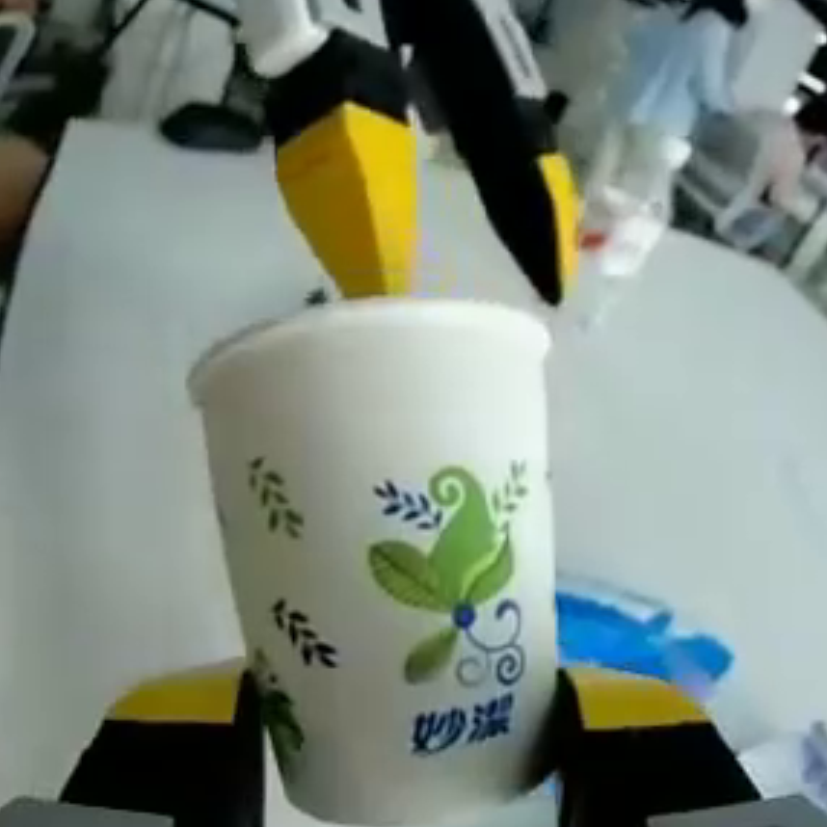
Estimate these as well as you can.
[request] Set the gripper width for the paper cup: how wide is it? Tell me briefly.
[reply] In reality, the paper cup is 2.0 inches wide.
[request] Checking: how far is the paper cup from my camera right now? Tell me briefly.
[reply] The paper cup has a depth from the camera of 3.3 inches.
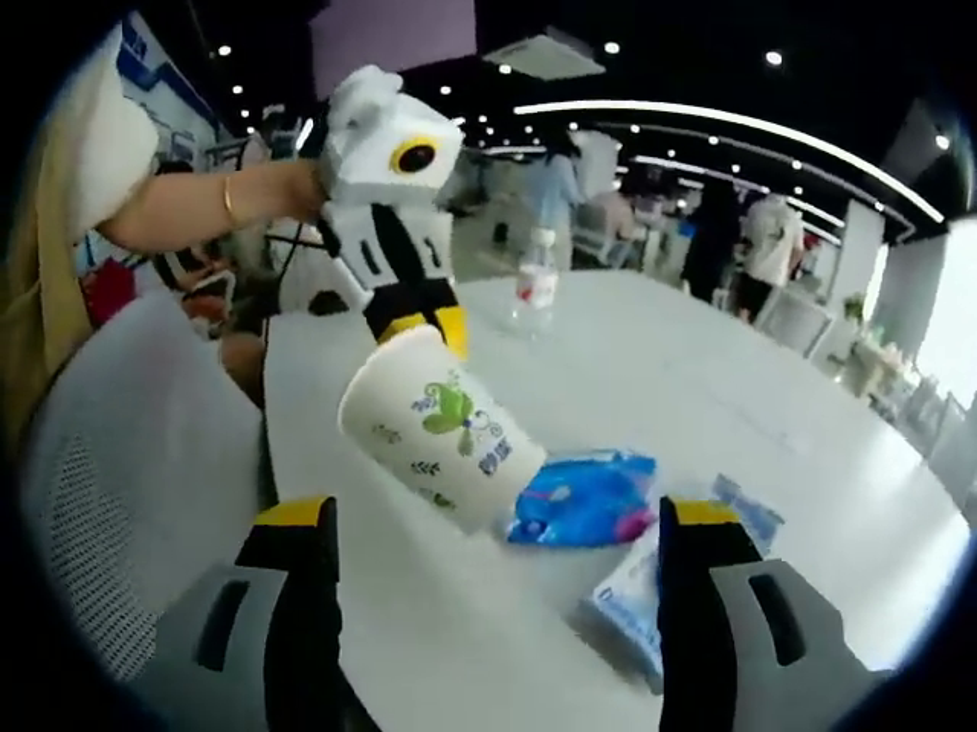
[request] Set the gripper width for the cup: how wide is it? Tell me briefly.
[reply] In reality, the cup is 2.1 inches wide.
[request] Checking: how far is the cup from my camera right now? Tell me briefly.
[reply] The cup has a depth from the camera of 4.7 inches.
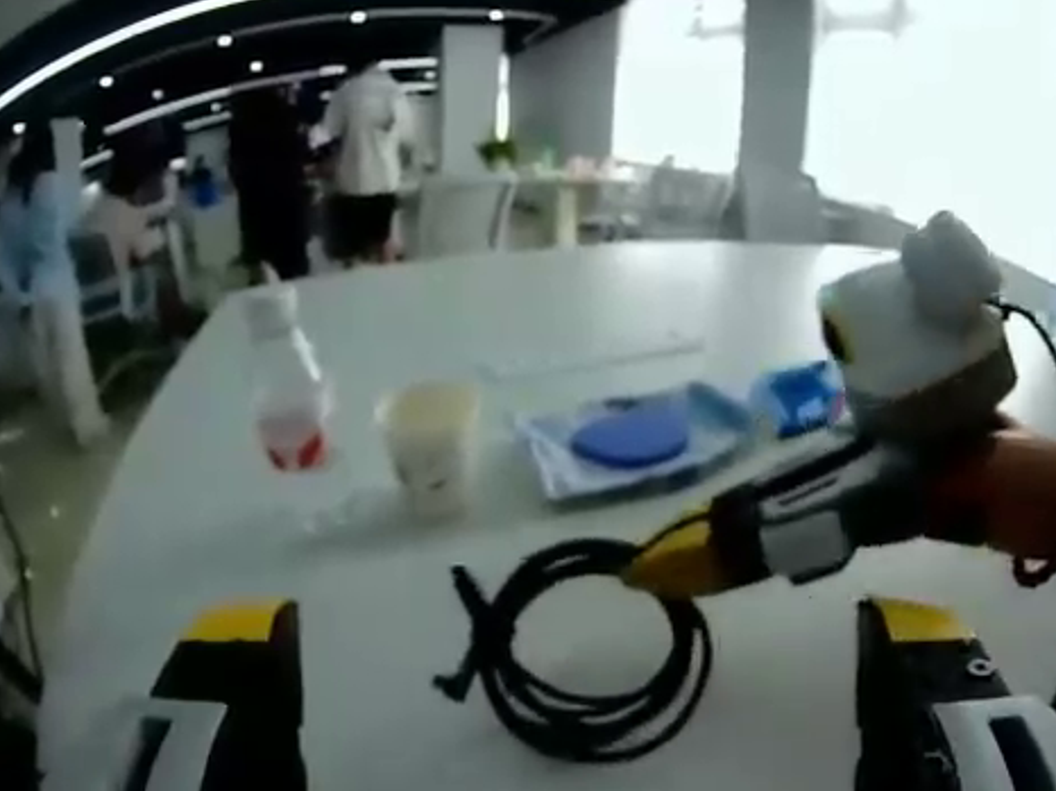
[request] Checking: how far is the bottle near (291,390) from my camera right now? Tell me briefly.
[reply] The bottle near (291,390) has a depth from the camera of 9.9 inches.
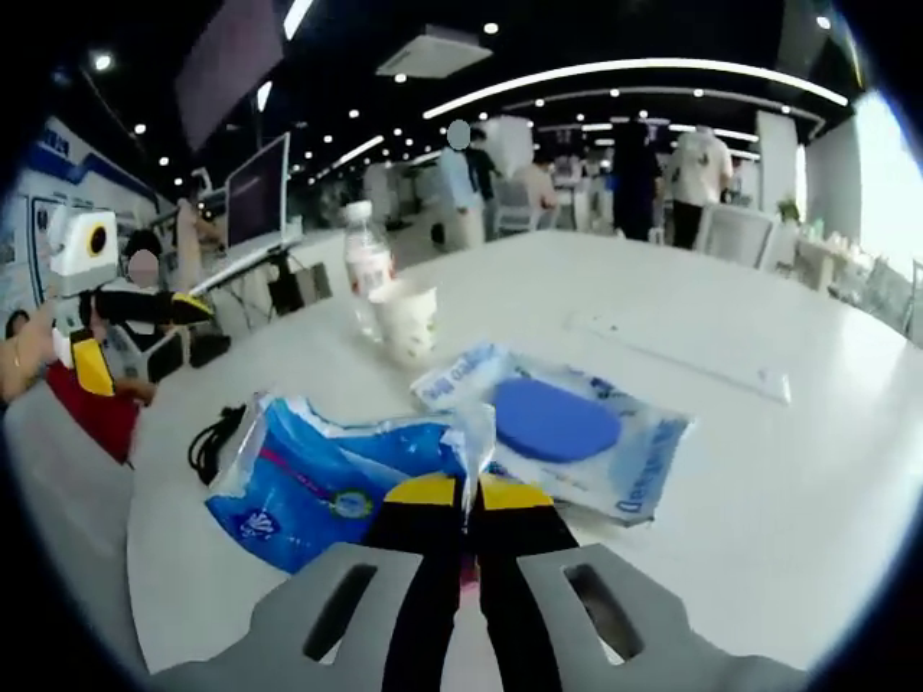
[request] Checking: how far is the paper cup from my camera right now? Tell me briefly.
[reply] The paper cup has a depth from the camera of 10.9 inches.
